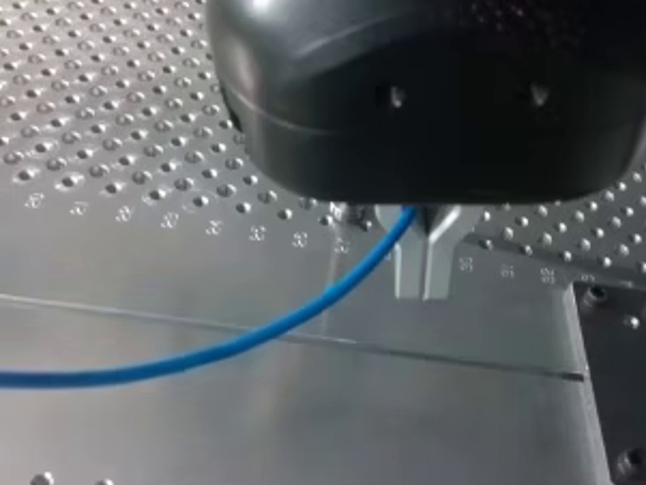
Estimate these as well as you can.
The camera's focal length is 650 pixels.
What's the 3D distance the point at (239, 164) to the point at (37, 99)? 11.1 cm.
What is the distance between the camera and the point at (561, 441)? 24.8 cm.
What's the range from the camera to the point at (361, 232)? 31.3 cm.
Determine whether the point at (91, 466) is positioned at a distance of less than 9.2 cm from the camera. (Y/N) N.
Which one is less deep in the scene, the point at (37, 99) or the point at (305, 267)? The point at (305, 267).
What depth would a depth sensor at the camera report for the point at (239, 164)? 33.9 cm.
